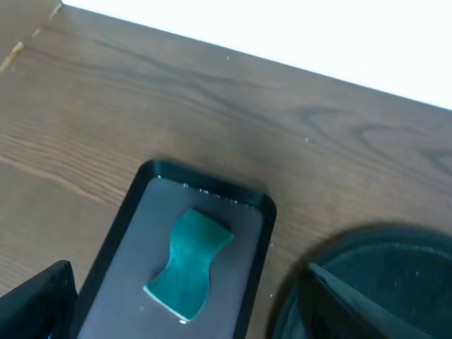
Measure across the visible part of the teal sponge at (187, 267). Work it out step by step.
True size: about 11.6 cm
Endpoints: (168, 308), (211, 219)
Size in pixels = sqrt((211 - 168)^2 + (308 - 219)^2) = 99 px
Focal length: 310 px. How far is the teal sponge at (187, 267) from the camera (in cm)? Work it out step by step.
Distance = focal length * true size / size in pixels = 310 * 11.6 / 99 = 36.3 cm
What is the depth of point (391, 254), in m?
0.389
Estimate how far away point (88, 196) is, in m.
0.437
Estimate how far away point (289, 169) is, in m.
0.452
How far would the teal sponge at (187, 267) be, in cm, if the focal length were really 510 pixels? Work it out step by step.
Distance = focal length * true size / size in pixels = 510 * 11.6 / 99 = 59.8 cm
